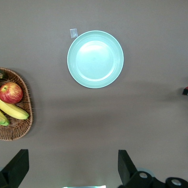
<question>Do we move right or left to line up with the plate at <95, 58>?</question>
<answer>right</answer>
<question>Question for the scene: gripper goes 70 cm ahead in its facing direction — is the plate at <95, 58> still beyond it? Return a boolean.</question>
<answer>false</answer>
